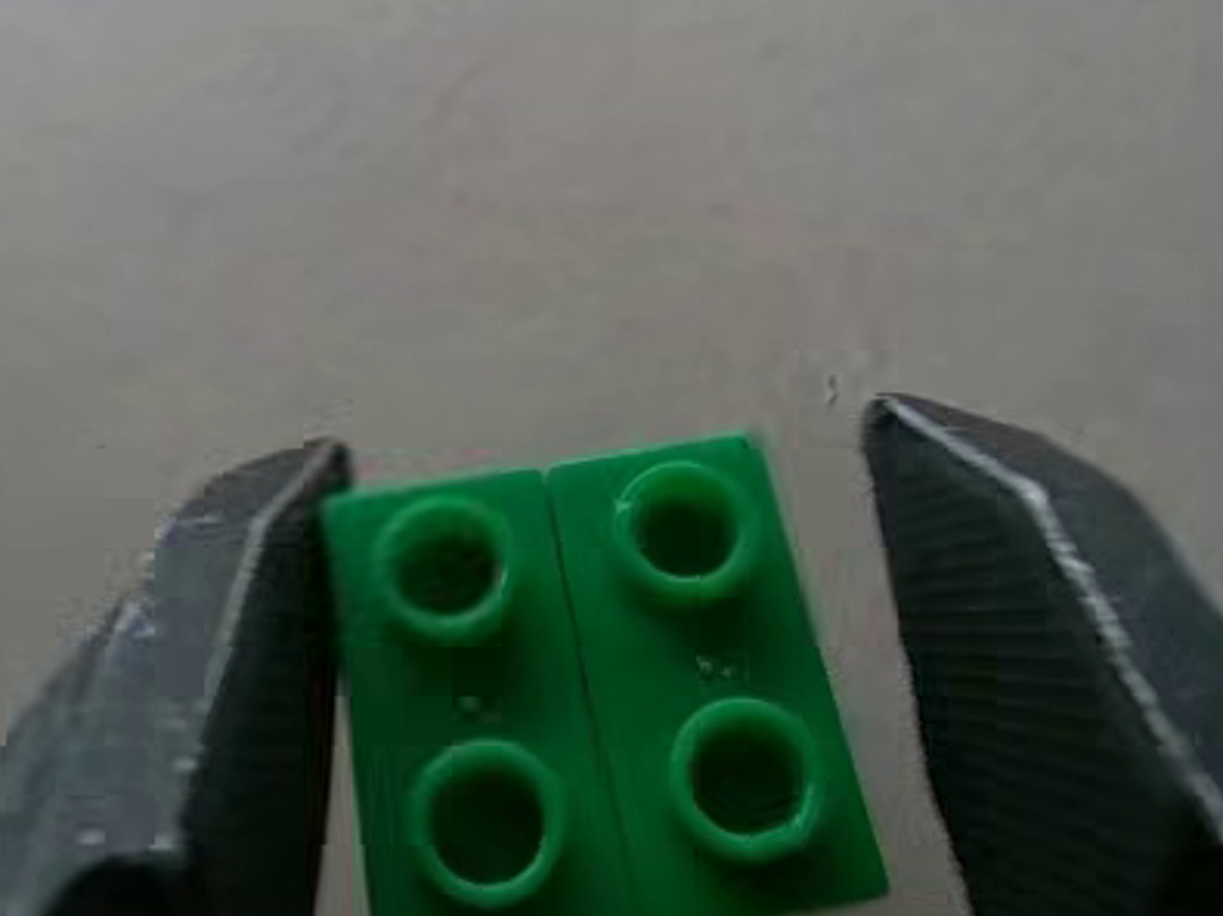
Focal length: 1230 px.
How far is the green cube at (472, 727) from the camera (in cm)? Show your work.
True size ≈ 1.6 cm
Edges: (353, 744), (589, 712)
Size in pixels = √((589 − 353)² + (744 − 712)²) = 238 px
Depth = focal length × true size / size in pixels = 1230 × 1.6 / 238 = 8.3 cm
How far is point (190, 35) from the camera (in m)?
0.14
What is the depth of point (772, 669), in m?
0.08
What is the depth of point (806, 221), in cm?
12.8
